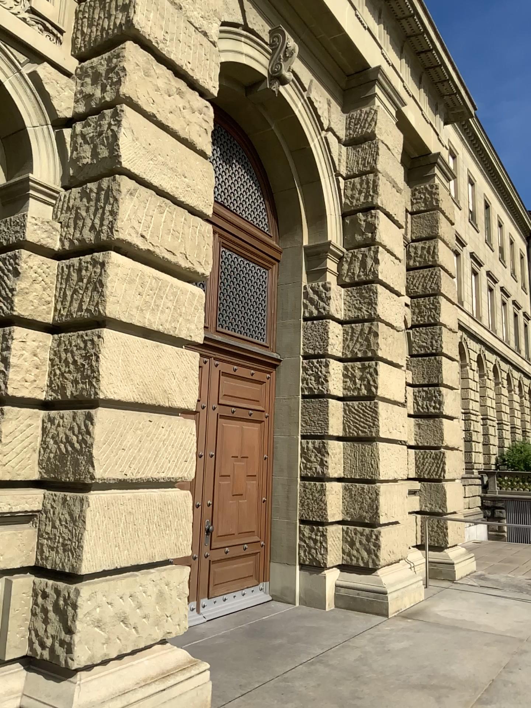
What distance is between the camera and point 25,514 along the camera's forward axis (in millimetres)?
3592

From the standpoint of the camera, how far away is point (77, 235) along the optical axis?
3.97 m

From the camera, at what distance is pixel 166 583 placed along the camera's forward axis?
3.87 meters

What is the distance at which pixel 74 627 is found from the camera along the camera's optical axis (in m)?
3.34

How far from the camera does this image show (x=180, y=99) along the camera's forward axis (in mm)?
4457

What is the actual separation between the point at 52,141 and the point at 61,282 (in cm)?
104

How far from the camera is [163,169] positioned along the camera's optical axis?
4.16 m

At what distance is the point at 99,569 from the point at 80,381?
1.15 metres

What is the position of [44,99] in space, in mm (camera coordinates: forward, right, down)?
(4090, -1528, -1713)

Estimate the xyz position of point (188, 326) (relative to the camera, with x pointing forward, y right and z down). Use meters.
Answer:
(4.28, -0.55, -0.15)

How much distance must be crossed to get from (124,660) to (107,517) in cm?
86

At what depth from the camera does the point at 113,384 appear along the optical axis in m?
3.74

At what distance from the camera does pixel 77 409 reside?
371 centimetres

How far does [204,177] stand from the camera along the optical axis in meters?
4.61

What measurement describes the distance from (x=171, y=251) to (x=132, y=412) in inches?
45.6

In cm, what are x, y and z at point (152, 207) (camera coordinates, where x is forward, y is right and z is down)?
(404, -77, -95)

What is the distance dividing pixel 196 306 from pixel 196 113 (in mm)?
1545
